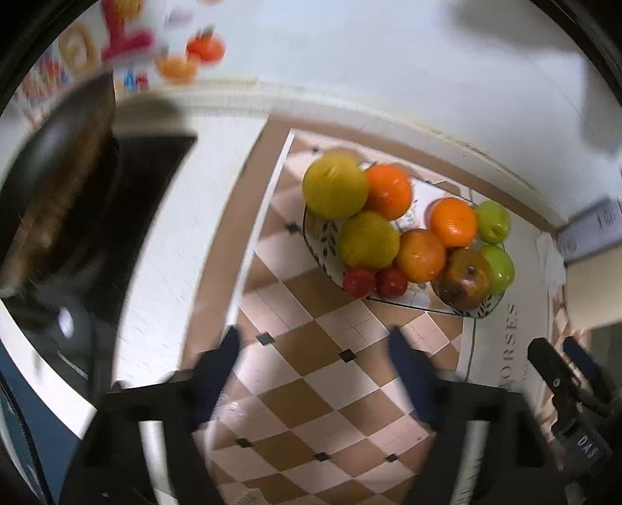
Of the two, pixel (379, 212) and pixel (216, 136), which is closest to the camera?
Pixel (379, 212), I think.
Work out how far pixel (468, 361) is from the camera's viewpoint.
24.2 cm, roughly.
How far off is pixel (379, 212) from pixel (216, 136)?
Around 25.3 cm.
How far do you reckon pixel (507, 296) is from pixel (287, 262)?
I get 33.0 cm.
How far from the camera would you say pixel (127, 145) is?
27.0 cm from the camera.
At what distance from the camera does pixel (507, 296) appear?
Depth: 27.2 cm.
